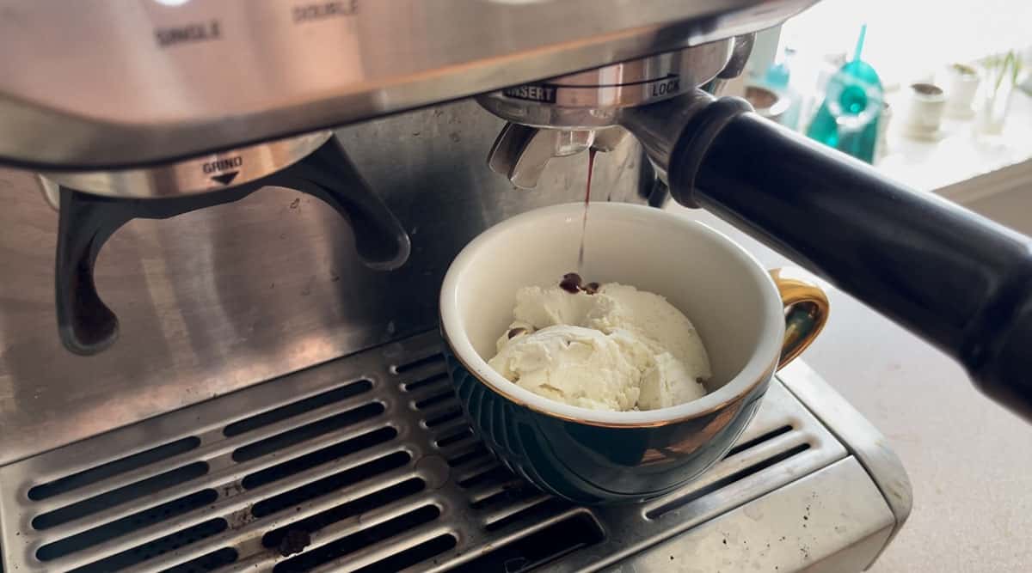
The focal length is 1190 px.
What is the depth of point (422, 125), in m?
0.380
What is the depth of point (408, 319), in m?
0.427
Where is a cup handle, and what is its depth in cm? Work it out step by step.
Location: (799, 313)
Endpoints: (798, 277), (799, 354)
Apparent size = √((799 − 798)² + (354 − 277)²) = 77 px
Physical size ≈ 2.5 cm
Depth = focal length × physical size / apparent size = 1190 × 2.5 / 77 = 38.6 cm
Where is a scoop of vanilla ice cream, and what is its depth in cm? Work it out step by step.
Location: (603, 349)
Endpoints: (501, 334), (708, 362)
Apparent size = √((708 − 501)² + (362 − 334)²) = 209 px
Physical size ≈ 6.4 cm
Depth = focal length × physical size / apparent size = 1190 × 6.4 / 209 = 36.4 cm
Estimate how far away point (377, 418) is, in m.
0.393
